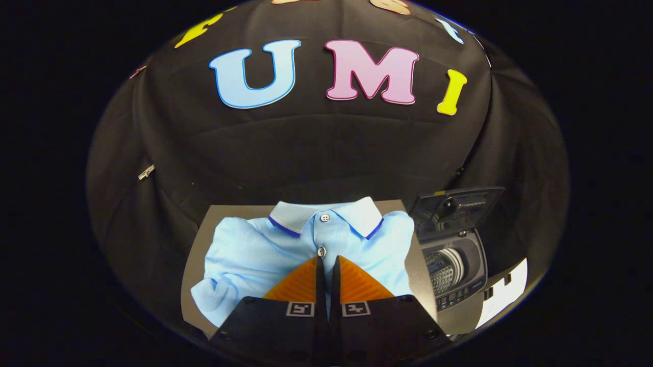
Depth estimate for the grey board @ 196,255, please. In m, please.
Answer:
roughly 0.200 meters
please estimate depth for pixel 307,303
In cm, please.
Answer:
roughly 6.6 centimeters
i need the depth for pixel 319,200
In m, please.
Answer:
roughly 0.899 meters
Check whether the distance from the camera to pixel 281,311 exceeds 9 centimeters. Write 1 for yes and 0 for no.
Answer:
0
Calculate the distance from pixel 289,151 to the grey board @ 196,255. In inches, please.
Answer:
roughly 22.1 inches
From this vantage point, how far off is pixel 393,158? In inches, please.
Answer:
roughly 30.1 inches
